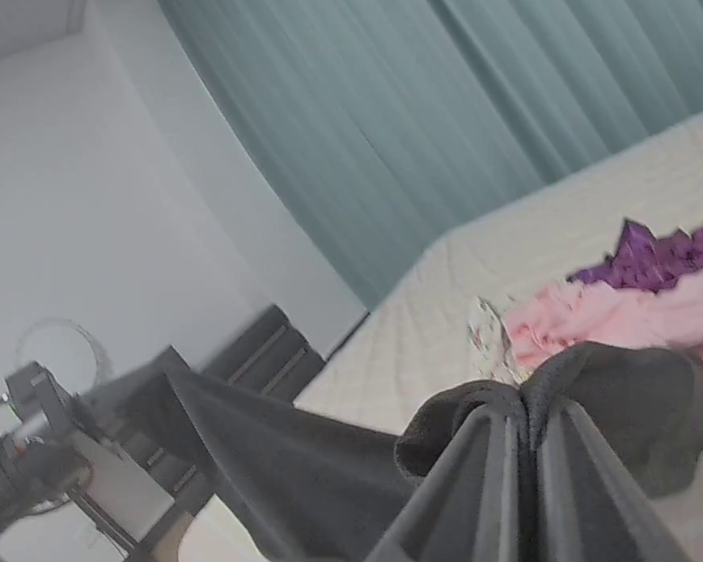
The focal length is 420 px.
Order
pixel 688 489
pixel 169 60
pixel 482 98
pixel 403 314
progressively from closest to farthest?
pixel 688 489
pixel 403 314
pixel 482 98
pixel 169 60

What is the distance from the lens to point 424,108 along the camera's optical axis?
1.78 meters

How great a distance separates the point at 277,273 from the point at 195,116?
1.14m

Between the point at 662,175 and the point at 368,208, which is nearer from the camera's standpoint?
the point at 662,175

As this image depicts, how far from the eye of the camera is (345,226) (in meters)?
2.63

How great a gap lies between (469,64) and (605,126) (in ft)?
2.03

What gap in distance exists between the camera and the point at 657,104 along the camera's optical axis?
3.743ft

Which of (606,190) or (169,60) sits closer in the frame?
(606,190)

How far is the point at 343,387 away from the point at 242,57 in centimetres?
210.6

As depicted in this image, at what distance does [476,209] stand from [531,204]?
2.089 feet

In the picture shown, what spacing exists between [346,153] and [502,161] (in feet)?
3.01

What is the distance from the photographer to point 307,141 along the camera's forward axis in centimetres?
240.5

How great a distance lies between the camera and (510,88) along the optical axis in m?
1.48

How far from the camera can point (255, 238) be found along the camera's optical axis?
277.8 cm

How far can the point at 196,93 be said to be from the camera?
2728 mm

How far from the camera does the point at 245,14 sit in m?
2.17

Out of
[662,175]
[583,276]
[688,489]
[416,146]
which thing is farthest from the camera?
[416,146]

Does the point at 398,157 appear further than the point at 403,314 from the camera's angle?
Yes

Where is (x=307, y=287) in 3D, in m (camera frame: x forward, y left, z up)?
(2.884, 0.285, -0.045)

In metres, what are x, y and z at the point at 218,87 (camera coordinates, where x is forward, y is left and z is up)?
(2.674, 0.937, 1.198)

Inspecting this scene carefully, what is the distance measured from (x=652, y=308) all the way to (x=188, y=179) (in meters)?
2.71

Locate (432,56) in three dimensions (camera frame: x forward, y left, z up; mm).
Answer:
(1593, -293, 936)

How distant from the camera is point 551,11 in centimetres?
119.2
